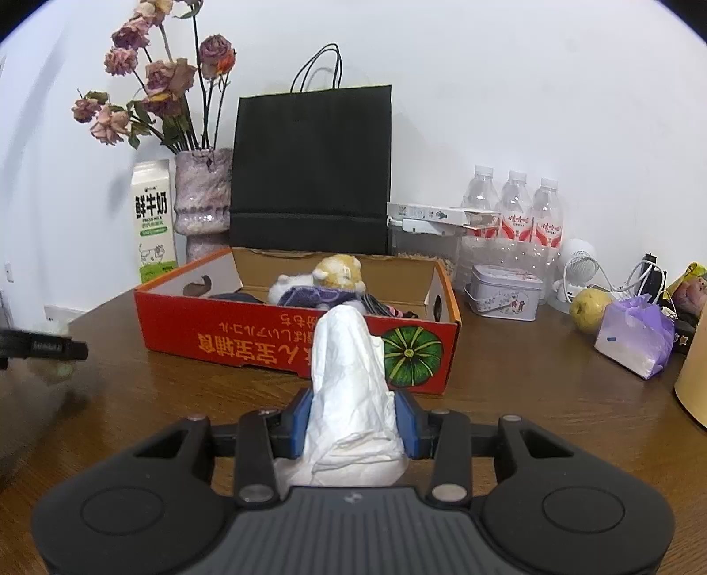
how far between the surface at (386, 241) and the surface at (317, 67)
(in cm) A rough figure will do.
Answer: 36 centimetres
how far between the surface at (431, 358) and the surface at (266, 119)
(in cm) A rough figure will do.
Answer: 42 centimetres
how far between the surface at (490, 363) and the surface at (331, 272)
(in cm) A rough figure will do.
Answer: 20 centimetres
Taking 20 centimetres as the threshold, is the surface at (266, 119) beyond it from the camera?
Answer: Yep
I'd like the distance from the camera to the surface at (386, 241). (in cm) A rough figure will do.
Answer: 46 centimetres
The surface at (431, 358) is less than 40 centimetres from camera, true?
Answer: Yep
